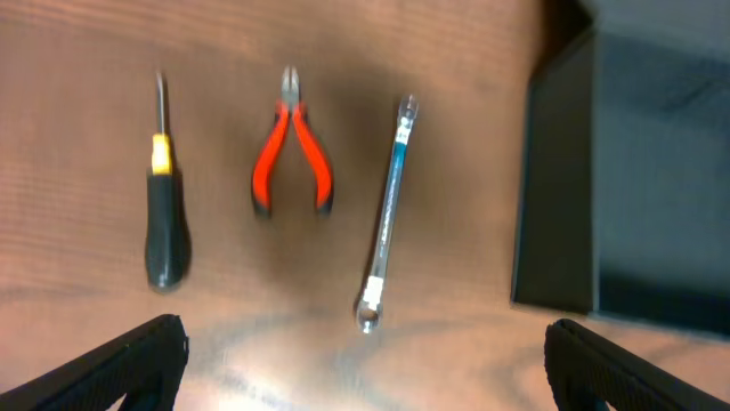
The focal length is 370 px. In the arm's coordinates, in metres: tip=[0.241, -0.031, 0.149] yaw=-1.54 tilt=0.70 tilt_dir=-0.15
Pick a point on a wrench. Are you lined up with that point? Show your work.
Wrench: pixel (368, 308)
Spot straight below the gripper: (330, 309)
Error right in the picture ≈ 0.025 m
Error up in the picture ≈ 0.001 m
Picture right, in the arm's axes = (cos(yaw), sin(yaw)) = (cos(-1.54), sin(-1.54)) = (0.031, -1.000)
Picture up, in the arm's axes = (-sin(yaw), cos(yaw)) = (1.000, 0.031)
Move = error right * picture right + error up * picture up = 0.025 * (0.031, -1.000) + 0.001 * (1.000, 0.031) = (0.002, -0.025) m
New position = tip + move = (0.241, -0.031) + (0.002, -0.025) = (0.243, -0.056) m
Length of the move = sqrt(0.002^2 + (-0.025)^2) = 0.025 m
Lined up (within 0.02 m)? 0.025 >= 0.02, so no
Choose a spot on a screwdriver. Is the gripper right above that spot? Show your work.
Screwdriver: pixel (168, 238)
Spot straight below the gripper: (330, 309)
Error right in the picture ≈ -0.102 m
Error up in the picture ≈ 0.043 m
Picture right, in the arm's axes = (cos(yaw), sin(yaw)) = (cos(-1.54), sin(-1.54)) = (0.031, -1.000)
Picture up, in the arm's axes = (-sin(yaw), cos(yaw)) = (1.000, 0.031)
Move = error right * picture right + error up * picture up = -0.102 * (0.031, -1.000) + 0.043 * (1.000, 0.031) = (0.040, 0.103) m
New position = tip + move = (0.241, -0.031) + (0.040, 0.103) = (0.281, 0.072) m
Length of the move = sqrt(0.040^2 + 0.103^2) = 0.110 m
Lined up (within 0.02 m)? 0.110 >= 0.02, so no
